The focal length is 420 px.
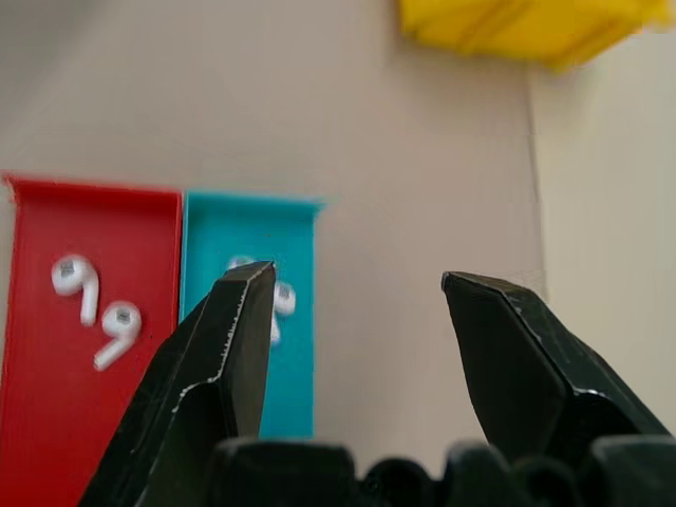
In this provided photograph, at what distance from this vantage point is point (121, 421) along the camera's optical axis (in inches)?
2.25

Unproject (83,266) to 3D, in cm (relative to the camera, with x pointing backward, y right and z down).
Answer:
(-19.0, -11.4, 0.7)

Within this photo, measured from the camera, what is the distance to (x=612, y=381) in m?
0.06

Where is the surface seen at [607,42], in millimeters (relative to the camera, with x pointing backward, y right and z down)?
(-297, 197, -150)

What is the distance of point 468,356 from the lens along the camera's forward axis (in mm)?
90

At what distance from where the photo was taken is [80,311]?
19.6cm

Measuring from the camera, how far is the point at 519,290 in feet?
0.25

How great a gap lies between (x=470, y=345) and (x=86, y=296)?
0.18 meters

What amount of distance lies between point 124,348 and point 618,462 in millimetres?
199

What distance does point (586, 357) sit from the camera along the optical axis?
2.51 inches

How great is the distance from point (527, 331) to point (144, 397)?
6.0 centimetres

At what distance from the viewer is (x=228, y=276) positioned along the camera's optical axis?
82mm

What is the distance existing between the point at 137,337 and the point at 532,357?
0.619 ft

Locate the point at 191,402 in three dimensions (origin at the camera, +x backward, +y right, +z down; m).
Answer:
(-0.059, -0.020, 0.022)

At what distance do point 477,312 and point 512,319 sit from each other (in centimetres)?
1.4

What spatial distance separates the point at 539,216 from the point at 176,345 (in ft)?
1.00

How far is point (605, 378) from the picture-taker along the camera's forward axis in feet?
0.20

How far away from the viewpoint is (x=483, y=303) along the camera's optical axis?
8.2 centimetres
